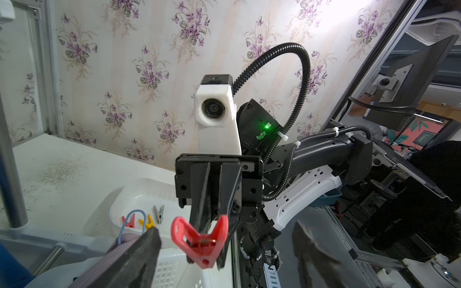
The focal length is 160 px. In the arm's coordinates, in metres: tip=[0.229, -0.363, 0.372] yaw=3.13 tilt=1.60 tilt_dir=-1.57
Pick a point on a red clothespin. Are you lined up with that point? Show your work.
Red clothespin: at (204, 249)
Going straight down, the gripper lands at: (226, 237)
Offset right in the image ≈ -0.010 m
Offset up in the image ≈ -0.001 m
Image right, in the arm's axes = (cos(yaw), sin(yaw)) = (cos(3.13), sin(3.13)) = (-1.000, 0.012)
Image up, in the arm's axes = (-sin(yaw), cos(yaw)) = (-0.012, -1.000)
Move = offset right · image right + offset up · image up = -0.010 · (-1.000, 0.012) + (-0.001) · (-0.012, -1.000) = (0.010, 0.001) m
Goal = tip + move = (0.229, -0.363) + (0.010, 0.001) = (0.239, -0.362) m
Length of the move = √(0.010² + 0.001²) = 0.010 m
Lined up (within 0.02 m)? 0.010 < 0.02, so yes
